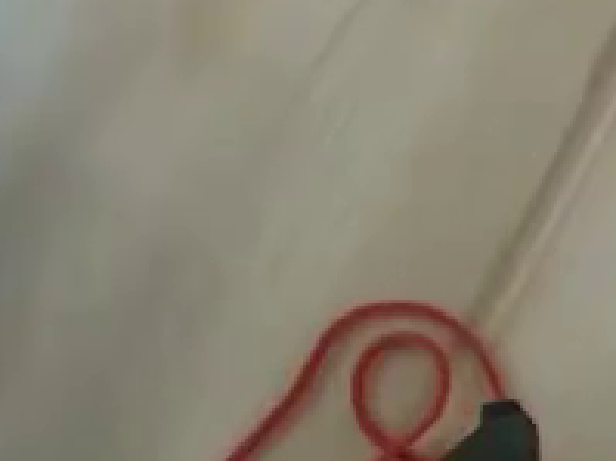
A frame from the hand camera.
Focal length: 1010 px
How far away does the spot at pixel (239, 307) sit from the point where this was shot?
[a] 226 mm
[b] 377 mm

a

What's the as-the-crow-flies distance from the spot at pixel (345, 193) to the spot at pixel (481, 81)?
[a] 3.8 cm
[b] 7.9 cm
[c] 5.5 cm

a

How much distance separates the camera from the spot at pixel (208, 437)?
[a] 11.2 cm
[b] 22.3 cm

b

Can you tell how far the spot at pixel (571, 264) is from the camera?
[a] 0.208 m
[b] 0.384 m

a

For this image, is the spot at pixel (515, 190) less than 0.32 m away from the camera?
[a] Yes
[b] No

a

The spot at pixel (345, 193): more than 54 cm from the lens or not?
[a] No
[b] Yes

a

